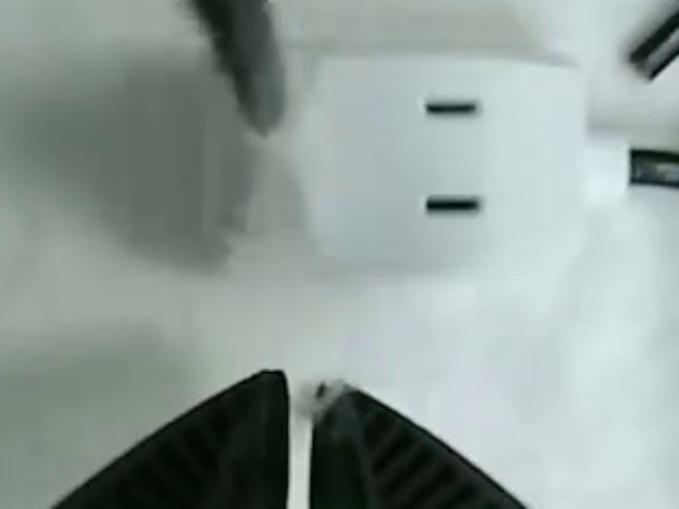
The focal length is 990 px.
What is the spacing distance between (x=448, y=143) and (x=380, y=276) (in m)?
0.021

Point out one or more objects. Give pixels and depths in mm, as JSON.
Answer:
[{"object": "outlet socket", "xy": [446, 171], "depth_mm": 137}]

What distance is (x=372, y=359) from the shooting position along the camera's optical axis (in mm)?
144

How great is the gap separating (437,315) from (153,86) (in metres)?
0.052

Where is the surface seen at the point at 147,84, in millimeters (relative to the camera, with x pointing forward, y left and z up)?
(141, 27, 24)

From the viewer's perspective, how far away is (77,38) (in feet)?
0.459

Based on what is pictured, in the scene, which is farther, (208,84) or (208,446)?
(208,84)

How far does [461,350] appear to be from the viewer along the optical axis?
0.145 metres

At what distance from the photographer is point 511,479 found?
14.6 centimetres

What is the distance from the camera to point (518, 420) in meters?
0.146

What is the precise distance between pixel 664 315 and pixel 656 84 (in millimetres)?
34

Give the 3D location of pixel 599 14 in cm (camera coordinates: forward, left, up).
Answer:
(14.6, -3.8, 3.5)

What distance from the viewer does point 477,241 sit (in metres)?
0.139

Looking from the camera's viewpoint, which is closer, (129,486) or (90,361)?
(129,486)

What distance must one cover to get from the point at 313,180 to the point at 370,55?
1.9 centimetres

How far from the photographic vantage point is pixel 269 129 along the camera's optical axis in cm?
13.9

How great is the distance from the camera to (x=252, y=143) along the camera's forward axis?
0.461 ft

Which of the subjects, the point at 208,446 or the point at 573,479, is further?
the point at 573,479
